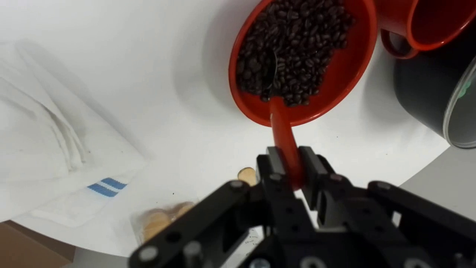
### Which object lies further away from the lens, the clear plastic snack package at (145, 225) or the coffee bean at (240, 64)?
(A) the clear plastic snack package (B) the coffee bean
A

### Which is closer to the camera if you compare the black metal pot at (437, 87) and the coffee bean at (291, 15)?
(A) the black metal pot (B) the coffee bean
B

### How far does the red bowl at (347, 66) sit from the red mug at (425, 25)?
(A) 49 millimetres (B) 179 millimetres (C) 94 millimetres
C

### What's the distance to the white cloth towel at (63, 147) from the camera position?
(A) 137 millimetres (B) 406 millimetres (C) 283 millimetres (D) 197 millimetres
C

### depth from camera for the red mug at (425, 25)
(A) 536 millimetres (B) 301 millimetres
B

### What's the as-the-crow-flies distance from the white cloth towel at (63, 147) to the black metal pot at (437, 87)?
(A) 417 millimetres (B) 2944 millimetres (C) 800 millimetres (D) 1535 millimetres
A

